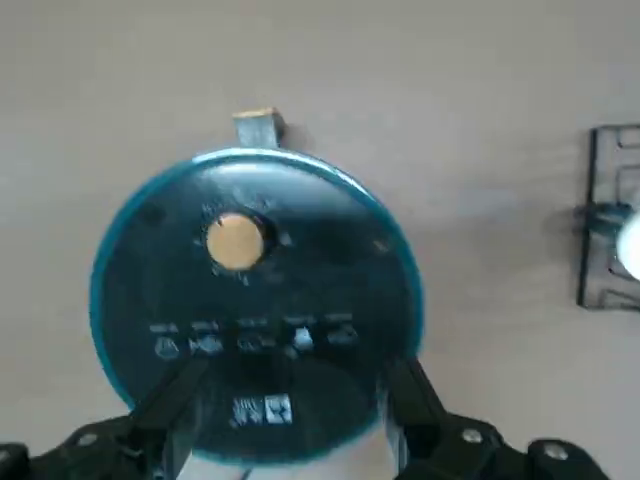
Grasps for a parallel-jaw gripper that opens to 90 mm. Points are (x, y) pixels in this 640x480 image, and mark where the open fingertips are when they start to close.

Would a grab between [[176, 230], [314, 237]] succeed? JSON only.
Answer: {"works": true}

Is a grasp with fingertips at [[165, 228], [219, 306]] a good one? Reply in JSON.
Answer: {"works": false, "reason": "misses"}

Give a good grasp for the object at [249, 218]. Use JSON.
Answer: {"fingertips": [[219, 195], [270, 276]]}

